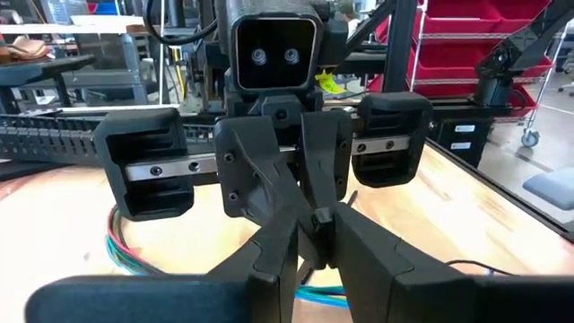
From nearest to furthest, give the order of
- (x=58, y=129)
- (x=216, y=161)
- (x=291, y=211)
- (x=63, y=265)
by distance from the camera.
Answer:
1. (x=291, y=211)
2. (x=216, y=161)
3. (x=63, y=265)
4. (x=58, y=129)

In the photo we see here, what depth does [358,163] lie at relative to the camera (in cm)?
20.1

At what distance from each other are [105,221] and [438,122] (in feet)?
2.03

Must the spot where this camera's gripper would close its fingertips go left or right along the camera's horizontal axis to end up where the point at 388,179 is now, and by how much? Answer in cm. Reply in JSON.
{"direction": "right", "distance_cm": 5.9}

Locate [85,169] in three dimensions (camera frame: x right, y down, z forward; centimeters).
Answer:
(-28.7, 0.7, 40.5)

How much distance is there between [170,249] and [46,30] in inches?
96.23

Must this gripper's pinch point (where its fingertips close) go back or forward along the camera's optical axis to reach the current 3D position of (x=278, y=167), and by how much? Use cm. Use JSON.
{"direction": "forward", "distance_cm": 2.8}

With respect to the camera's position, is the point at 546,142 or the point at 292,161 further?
the point at 546,142

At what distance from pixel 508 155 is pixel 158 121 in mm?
2794

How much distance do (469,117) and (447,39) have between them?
1829 millimetres

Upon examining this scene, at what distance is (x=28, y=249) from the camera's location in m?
0.27

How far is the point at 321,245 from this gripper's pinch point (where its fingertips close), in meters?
0.02

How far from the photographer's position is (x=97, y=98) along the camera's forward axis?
7.607 ft

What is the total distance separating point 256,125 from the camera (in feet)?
0.48

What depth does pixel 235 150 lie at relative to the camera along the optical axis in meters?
0.15

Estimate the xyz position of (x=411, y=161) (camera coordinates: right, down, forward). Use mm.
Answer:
(82, -2, 195)

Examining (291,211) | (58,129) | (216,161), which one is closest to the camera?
(291,211)

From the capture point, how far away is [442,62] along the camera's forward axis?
217.6 cm

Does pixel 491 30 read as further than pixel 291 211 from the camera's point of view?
Yes

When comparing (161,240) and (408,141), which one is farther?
(161,240)

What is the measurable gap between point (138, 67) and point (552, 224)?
2510 mm

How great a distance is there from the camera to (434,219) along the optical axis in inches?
11.98

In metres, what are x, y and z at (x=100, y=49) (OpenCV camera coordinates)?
(-1.472, -0.886, 2.232)

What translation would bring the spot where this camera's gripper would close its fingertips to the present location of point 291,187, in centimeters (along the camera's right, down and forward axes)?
(-0.9, -0.8, 2.2)

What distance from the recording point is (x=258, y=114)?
0.17m

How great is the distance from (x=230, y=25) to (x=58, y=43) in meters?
2.79

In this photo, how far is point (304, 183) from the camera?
0.490ft
